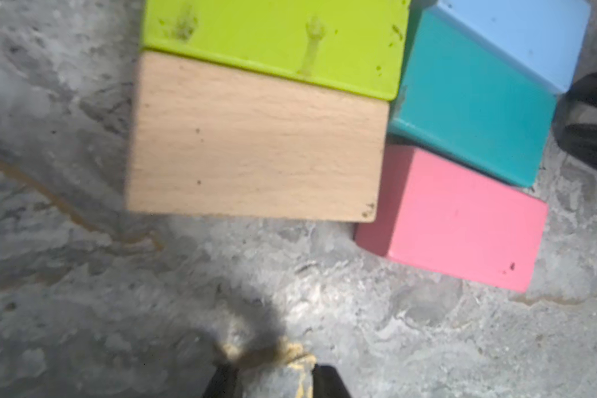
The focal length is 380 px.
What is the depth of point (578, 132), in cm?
13.0
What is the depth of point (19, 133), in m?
0.078
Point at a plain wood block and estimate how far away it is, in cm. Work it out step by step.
Pixel: (242, 142)
Edges: (247, 215), (264, 76)
Span in pixels = √((264 − 247)² + (215 − 76)²) = 140 px
Physical span ≈ 2.9 cm
Depth = focal length × physical span ÷ span in pixels = 380 × 2.9 ÷ 140 = 7.9 cm
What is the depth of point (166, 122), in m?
0.075
